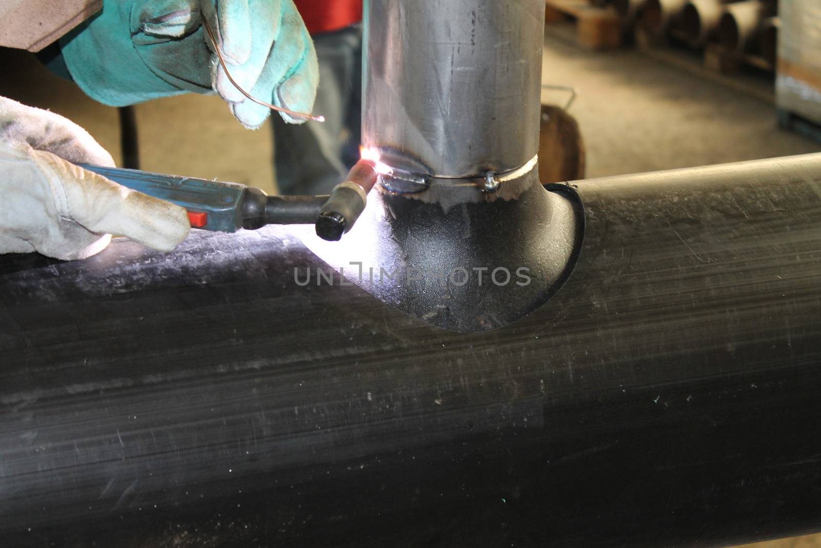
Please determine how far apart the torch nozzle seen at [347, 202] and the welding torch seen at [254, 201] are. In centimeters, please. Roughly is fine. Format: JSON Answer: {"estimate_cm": 6}
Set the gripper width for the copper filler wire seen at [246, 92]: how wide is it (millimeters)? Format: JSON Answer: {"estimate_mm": 3}
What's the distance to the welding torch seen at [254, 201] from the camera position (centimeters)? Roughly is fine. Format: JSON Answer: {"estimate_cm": 80}
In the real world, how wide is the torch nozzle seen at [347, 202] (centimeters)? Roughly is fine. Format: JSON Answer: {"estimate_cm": 2}
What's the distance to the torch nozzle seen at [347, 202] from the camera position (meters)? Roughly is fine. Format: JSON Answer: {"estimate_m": 0.79}
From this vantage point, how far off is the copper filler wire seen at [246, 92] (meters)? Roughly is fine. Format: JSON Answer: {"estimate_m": 0.86}
